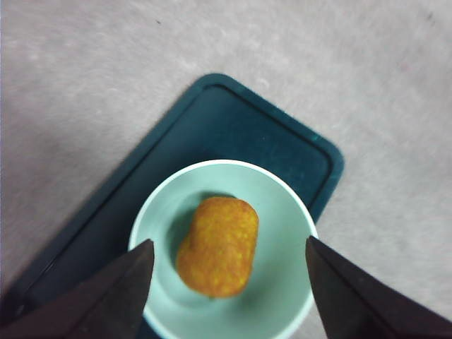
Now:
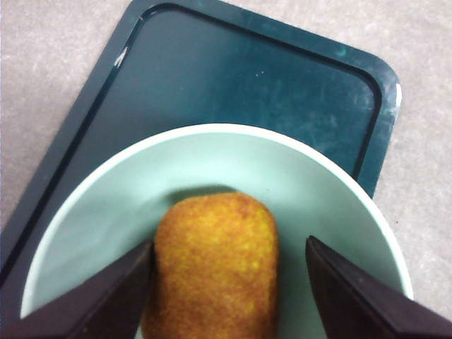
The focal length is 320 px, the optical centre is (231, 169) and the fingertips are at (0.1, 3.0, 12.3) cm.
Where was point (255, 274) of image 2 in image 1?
[245, 239]
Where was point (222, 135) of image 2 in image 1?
[240, 167]
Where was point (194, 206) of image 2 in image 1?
[219, 200]
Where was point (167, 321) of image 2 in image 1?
[197, 252]
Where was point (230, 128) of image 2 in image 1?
[245, 164]
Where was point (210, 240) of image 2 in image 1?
[225, 218]
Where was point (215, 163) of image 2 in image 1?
[233, 182]
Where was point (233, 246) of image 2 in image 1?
[236, 224]
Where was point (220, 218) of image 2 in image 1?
[232, 209]
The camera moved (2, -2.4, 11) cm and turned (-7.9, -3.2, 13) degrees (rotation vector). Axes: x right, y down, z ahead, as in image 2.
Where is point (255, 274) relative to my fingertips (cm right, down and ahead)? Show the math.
Same point in image 1: (245, 239)
Lens distortion: small
Corrected for the turn = (245, 239) rotated by (7.9, 3.2, -13) degrees = (273, 188)
Parallax in y = 188 − 274 = -86 px
Pixels from centre = 188 − 169 = 19 px
Depth = (focal length × move down − pixels from centre × move ahead) ÷ parallax = (320 × (-2.4) − 19 × 11) ÷ (-86) = (-768 − 209) ÷ (-86) = -977 ÷ (-86) = 11.4 cm
Right of the camera = (x − centre x) × depth ÷ focal length = (255 − 231) × 11.4 ÷ 320 = 0.9 cm
Down from the camera = (y − centre y) × depth ÷ focal length = (274 − 169) × 11.4 ÷ 320 = 3.7 cm
Offset = (right, down, depth) − fingertips = (0.9, 3.7, 11.4) − (0.1, 3.0, 12.3) = (0.8, 0.7, -0.9) cm
Between the fingers? yes
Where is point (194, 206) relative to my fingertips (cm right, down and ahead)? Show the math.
Same point in image 1: (219, 200)
Lens distortion: small
Corrected for the turn = (219, 200) rotated by (7.9, 3.2, -13) degrees = (239, 156)
Parallax in y = 156 − 206 = -50 px
Pixels from centre = 156 − 169 = -13 px
Depth = (focal length × move down − pixels from centre × move ahead) ÷ parallax = (320 × (-2.4) − (-13) × 11) ÷ (-50) = (-768 − (-143)) ÷ (-50) = -625 ÷ (-50) = 12.5 cm
Right of the camera = (x − centre x) × depth ÷ focal length = (194 − 231) × 12.5 ÷ 320 = -1.4 cm
Down from the camera = (y − centre y) × depth ÷ focal length = (206 − 169) × 12.5 ÷ 320 = 1.4 cm
Offset = (right, down, depth) − fingertips = (-1.4, 1.4, 12.5) − (0.1, 3.0, 12.3) = (-1.5, -1.6, 0.2) cm
Between the fingers? maybe
